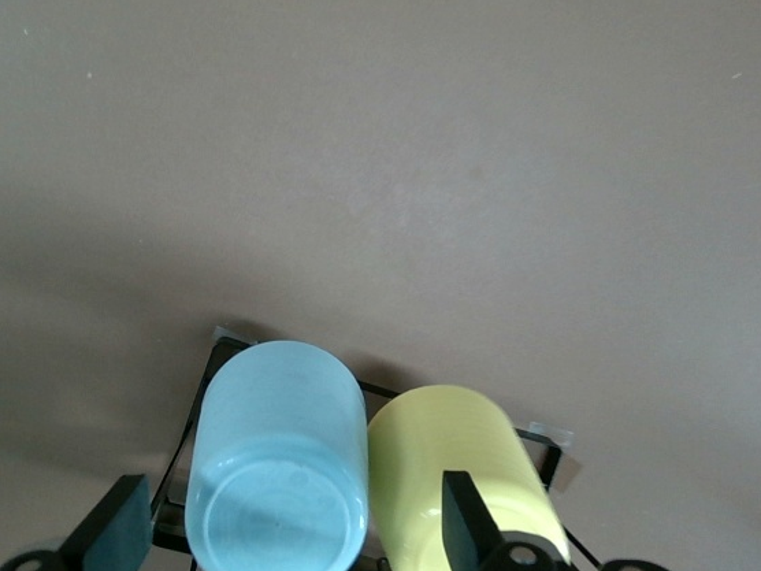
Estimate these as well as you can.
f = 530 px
Is the light blue cup seen at (x=277, y=490) within a radius of 20 millimeters around the gripper fingertips? True or false?
=> true
